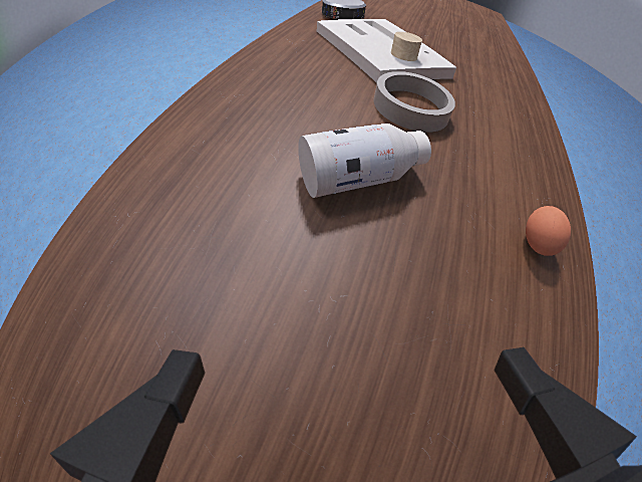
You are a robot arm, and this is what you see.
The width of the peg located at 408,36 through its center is 1.5 inches.
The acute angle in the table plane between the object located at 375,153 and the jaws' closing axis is 20°.
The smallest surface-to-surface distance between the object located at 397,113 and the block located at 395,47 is 0.5 inches.
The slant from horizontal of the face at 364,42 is 0°.
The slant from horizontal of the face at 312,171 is 89°.
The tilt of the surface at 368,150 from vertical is 56°.
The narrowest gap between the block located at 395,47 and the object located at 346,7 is 1.5 inches.
